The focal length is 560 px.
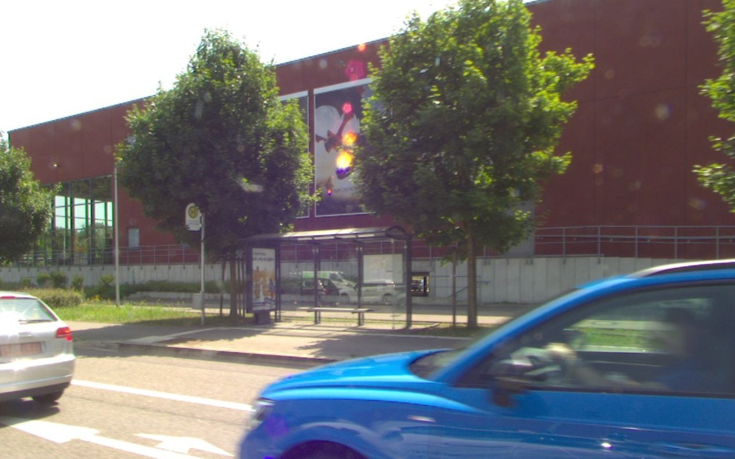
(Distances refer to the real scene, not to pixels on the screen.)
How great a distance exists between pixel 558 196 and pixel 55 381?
21.6m

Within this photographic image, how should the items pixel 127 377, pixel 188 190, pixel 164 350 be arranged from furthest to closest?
pixel 188 190 > pixel 164 350 > pixel 127 377

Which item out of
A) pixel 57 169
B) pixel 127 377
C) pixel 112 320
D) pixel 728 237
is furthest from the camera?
pixel 57 169

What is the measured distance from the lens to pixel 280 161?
15.9m

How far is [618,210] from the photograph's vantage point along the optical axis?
23301mm

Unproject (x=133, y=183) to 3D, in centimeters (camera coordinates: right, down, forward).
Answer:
(-703, -135, 1642)

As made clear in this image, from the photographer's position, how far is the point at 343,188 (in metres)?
28.7

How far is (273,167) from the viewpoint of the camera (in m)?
16.0

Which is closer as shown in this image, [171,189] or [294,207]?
[171,189]

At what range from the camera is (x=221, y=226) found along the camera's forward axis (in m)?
16.4

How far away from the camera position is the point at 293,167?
16271 millimetres

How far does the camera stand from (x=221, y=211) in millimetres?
16662

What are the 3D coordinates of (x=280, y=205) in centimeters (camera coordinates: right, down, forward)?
(-270, -72, 1726)

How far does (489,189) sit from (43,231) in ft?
70.9

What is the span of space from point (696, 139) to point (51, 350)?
22925 millimetres

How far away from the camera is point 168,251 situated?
33.9 meters

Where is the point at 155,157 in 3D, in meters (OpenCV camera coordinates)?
(-5.74, -1.88, 14.87)

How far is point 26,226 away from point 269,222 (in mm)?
15117

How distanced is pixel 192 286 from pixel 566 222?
1856 cm

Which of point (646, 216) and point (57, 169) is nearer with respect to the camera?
point (646, 216)

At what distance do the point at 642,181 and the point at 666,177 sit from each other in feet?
2.51

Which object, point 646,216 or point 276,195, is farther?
point 646,216

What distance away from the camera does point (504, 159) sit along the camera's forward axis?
43.5 feet
